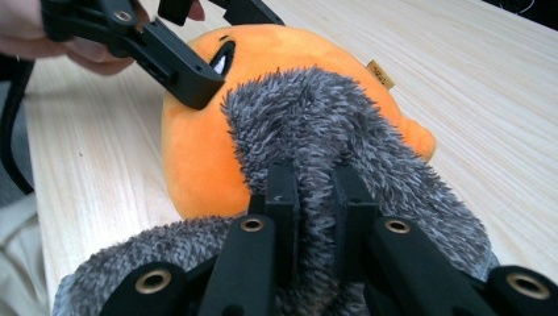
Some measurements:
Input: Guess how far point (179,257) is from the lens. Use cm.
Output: Close to 8.2 cm.
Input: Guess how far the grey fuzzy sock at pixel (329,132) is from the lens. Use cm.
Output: Close to 9.7 cm.
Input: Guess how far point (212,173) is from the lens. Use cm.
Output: Close to 11.7 cm.
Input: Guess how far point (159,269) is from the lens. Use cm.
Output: Close to 5.8 cm.
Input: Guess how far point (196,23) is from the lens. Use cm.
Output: Close to 35.7 cm.
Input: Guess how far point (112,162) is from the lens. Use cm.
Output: Close to 21.4 cm.
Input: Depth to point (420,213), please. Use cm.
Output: 9.5 cm, roughly.
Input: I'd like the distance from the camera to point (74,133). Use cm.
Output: Depth: 23.1 cm.
